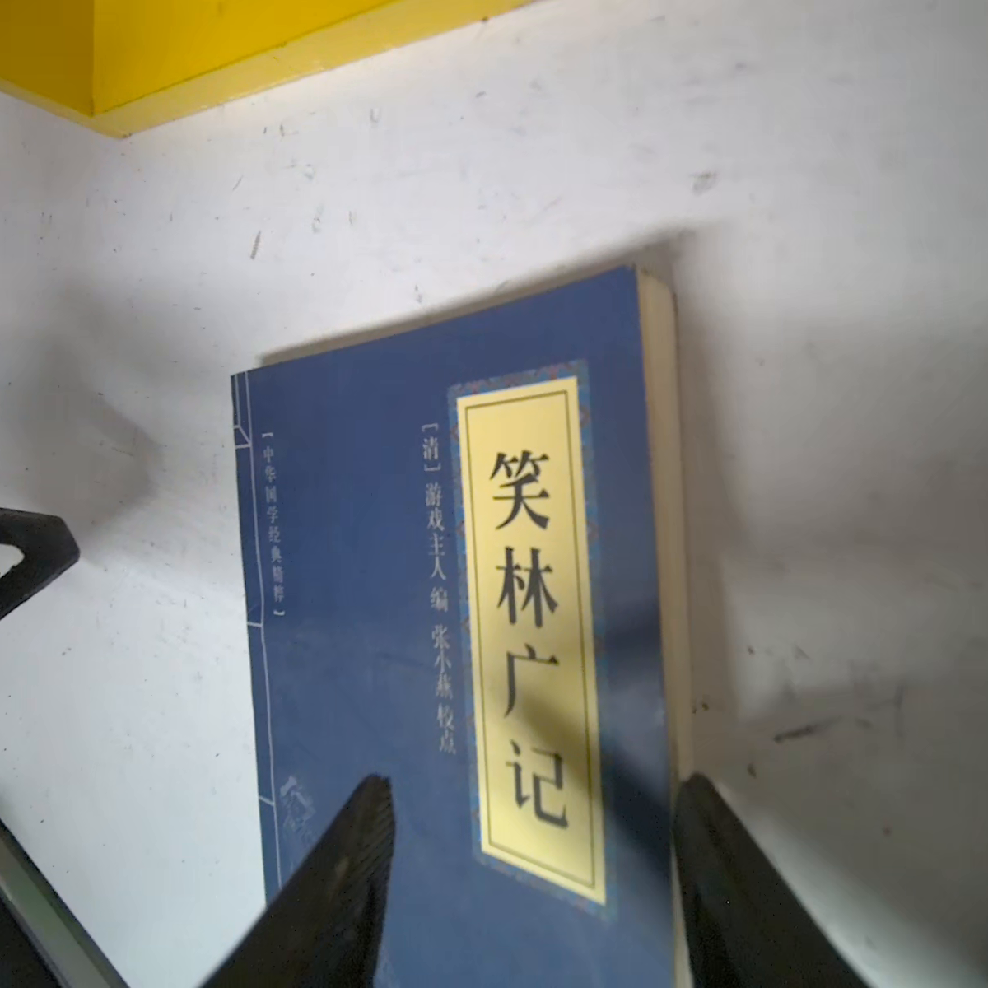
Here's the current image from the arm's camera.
The yellow label at pixel (524, 491) — real length?
Probably 3.6 inches.
Estimate depth: the yellow label at pixel (524, 491).
Maybe 4.2 inches.
If I'm looking through this camera, how far away is the book at pixel (458, 458)?
The camera is 4.6 inches from the book at pixel (458, 458).
